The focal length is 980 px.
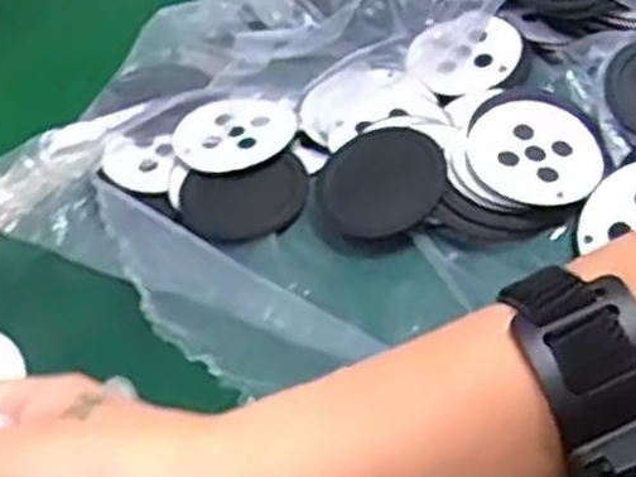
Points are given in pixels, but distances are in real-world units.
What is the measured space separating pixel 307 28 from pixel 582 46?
0.478 ft

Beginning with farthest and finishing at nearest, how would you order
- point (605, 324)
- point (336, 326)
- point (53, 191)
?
point (53, 191) > point (336, 326) > point (605, 324)

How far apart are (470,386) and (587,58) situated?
0.273m

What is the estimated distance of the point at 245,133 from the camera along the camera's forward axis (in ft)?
1.653

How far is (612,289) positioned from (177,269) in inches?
8.49

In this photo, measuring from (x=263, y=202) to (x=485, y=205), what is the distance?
110mm

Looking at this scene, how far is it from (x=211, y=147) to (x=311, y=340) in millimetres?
146

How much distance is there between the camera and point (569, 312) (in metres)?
0.274

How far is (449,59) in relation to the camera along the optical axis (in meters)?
0.517

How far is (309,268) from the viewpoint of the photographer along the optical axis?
1.473 feet

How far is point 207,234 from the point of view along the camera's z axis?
471 millimetres

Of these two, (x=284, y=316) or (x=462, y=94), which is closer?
(x=284, y=316)

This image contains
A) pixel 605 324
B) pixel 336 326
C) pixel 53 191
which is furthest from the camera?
pixel 53 191

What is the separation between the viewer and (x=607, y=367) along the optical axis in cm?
26.7

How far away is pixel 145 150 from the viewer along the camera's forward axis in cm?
52.0

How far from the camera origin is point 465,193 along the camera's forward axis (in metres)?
0.440

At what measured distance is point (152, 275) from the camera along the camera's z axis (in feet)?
1.438

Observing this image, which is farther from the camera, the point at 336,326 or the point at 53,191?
the point at 53,191

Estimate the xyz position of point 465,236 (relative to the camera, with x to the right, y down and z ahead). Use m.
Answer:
(0.066, -0.001, 0.434)

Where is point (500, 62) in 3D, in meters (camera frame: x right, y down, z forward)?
(0.098, -0.094, 0.514)

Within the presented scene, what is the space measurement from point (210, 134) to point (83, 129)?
0.063 metres

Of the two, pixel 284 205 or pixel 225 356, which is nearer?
pixel 225 356

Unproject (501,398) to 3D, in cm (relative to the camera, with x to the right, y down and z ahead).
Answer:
(5.1, 4.4, 27.0)
